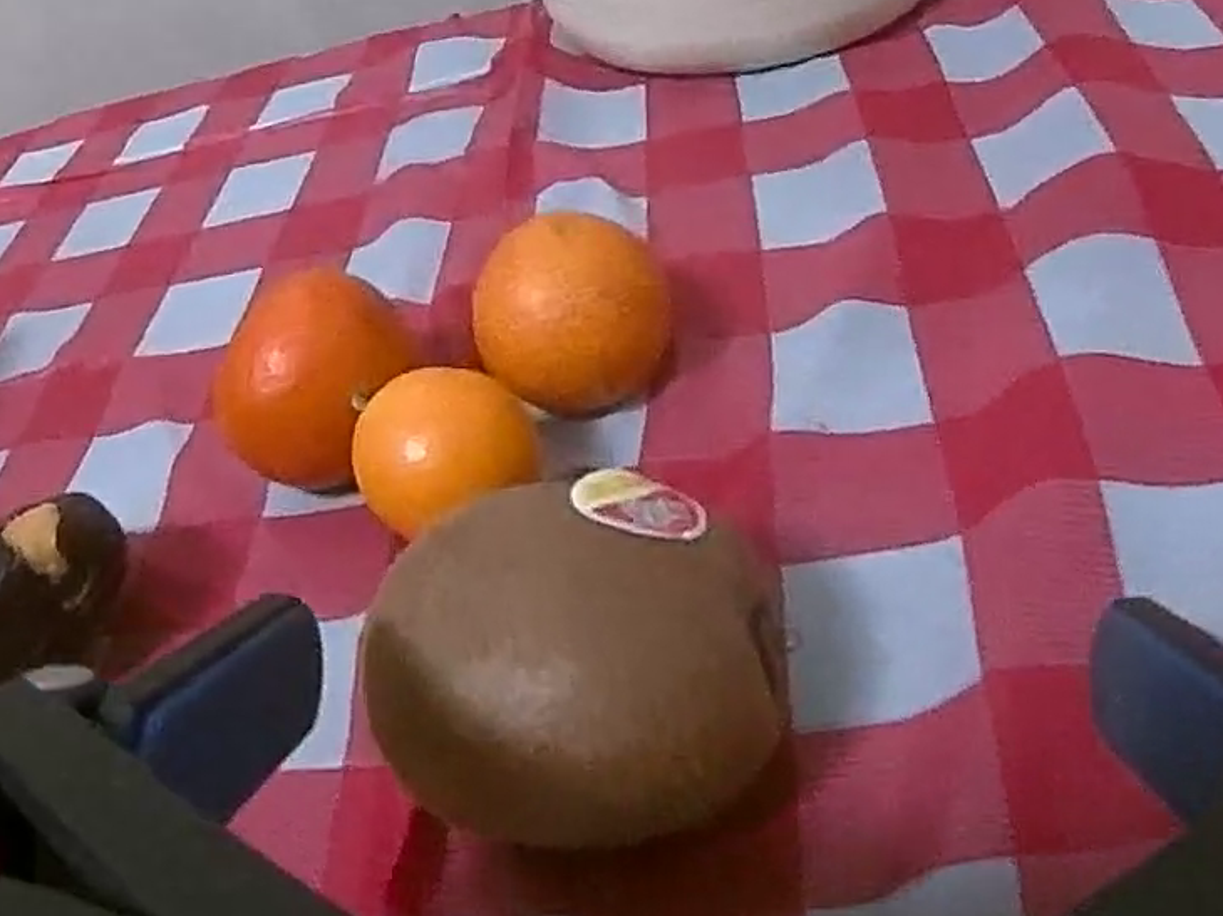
Query: A vertical partition drawn in the image halfway between the brown kiwi and the dark chestnut-like fruit at (29, 586) splits the picture in two. Which part holds the dark chestnut-like fruit at (29, 586): right or left?
Result: Left.
Query: If the dark chestnut-like fruit at (29, 586) were shoved straight away from the brown kiwi, which way would it slide in the camera's view, left or right?
Result: Left.
